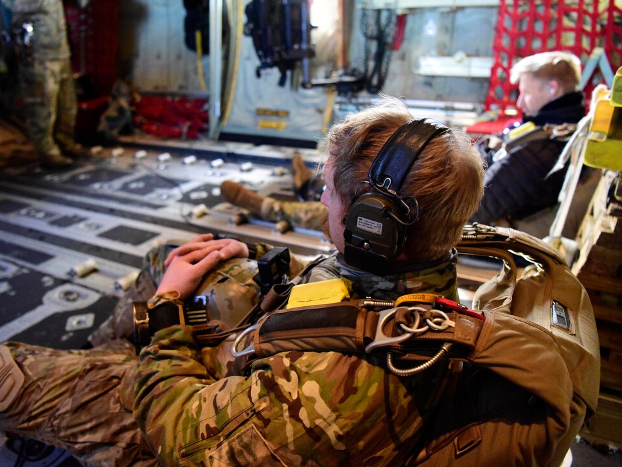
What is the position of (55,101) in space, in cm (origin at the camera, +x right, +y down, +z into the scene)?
(-348, -180, 613)

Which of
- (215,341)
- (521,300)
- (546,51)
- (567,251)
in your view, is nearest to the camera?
(521,300)

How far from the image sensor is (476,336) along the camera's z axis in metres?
0.96

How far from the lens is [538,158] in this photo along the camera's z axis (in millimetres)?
2930

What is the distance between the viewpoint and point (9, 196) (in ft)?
16.1

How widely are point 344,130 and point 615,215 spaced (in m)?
1.32

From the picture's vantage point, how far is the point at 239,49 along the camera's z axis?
709cm

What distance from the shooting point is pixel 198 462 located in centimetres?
114

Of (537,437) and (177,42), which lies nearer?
(537,437)

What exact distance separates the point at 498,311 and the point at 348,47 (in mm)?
6193

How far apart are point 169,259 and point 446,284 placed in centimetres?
117

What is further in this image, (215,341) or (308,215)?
(308,215)

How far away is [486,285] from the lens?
5.55 ft

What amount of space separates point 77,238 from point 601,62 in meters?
5.72

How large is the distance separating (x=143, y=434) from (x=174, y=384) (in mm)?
171

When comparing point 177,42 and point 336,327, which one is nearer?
point 336,327

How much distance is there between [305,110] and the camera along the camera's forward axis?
695 cm

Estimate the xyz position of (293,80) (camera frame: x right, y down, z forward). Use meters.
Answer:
(-0.27, -2.36, 6.95)

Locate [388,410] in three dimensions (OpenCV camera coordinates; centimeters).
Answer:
(18, 42, 106)

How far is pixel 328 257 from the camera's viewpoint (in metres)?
1.49

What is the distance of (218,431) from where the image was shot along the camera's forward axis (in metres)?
1.13

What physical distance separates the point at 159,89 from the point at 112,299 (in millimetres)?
5747

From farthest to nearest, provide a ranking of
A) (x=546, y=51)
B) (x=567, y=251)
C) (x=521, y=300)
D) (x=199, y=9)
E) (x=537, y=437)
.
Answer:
(x=199, y=9) > (x=546, y=51) > (x=567, y=251) > (x=521, y=300) > (x=537, y=437)
